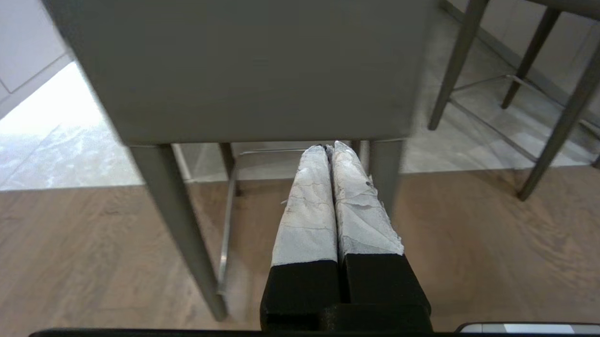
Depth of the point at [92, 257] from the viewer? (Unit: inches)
around 34.8 in
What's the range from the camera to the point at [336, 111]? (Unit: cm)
around 36.1 cm
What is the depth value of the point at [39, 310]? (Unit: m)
around 0.780 m
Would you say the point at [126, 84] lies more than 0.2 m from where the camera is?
yep
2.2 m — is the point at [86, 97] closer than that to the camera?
yep
